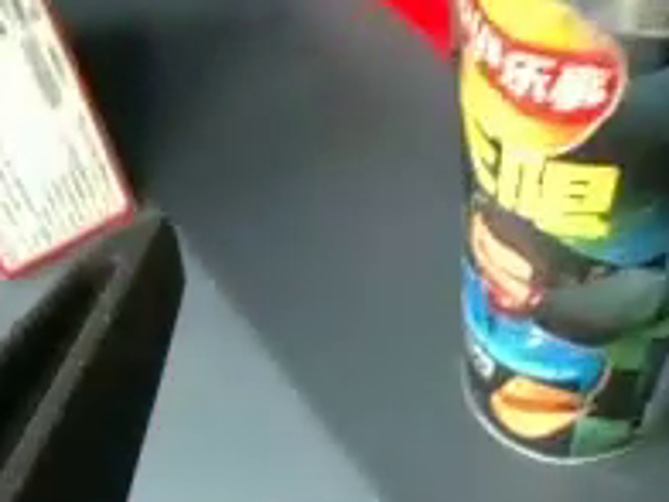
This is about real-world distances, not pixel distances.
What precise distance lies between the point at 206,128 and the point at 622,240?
215 millimetres

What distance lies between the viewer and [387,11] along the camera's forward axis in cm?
44.7

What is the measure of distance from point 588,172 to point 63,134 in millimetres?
188

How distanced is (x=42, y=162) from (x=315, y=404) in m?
0.110

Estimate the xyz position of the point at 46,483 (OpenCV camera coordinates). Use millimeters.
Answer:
(-22, 18, 93)

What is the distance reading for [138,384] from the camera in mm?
114

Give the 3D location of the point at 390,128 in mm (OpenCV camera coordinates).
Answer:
(22, -45, 414)

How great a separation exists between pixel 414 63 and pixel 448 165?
2.01 inches

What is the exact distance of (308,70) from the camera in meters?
0.434

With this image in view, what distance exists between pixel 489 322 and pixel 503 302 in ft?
0.052

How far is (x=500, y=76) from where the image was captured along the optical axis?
21.7cm

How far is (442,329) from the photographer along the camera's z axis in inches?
14.37

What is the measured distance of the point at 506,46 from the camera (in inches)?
8.27

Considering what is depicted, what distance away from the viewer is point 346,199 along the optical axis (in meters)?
0.398

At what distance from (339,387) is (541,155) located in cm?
15.1

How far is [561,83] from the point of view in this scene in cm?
21.0

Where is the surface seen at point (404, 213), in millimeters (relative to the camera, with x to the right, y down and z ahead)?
(25, -13, 392)

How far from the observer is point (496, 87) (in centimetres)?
22.1
